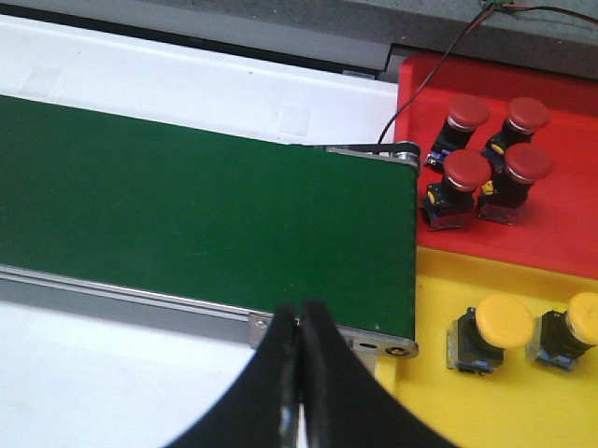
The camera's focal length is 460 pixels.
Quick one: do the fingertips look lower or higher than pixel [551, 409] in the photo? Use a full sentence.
In the photo, the fingertips appear higher than pixel [551, 409].

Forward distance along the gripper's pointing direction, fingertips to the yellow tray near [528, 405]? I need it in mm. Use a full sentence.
The remaining forward travel before the fingers are even with the yellow tray near [528, 405] is 176 mm.

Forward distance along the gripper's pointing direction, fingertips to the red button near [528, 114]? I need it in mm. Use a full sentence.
The remaining forward travel before the fingers are even with the red button near [528, 114] is 319 mm.

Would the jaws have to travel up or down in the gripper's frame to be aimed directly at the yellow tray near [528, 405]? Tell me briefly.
Move down.

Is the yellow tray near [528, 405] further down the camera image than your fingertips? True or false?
True.

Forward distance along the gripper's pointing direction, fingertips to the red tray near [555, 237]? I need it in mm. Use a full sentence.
The remaining forward travel before the fingers are even with the red tray near [555, 237] is 300 mm.

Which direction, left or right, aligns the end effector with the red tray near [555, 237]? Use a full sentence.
To reach the red tray near [555, 237], the hand has to go right.

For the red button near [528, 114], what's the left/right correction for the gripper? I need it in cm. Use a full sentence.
The side-to-side move that centers the gripper on the red button near [528, 114] is 20.0 cm right.

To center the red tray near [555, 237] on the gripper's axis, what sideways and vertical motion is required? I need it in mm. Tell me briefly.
Move 235 mm right and 101 mm down.

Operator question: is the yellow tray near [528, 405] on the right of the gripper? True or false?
True

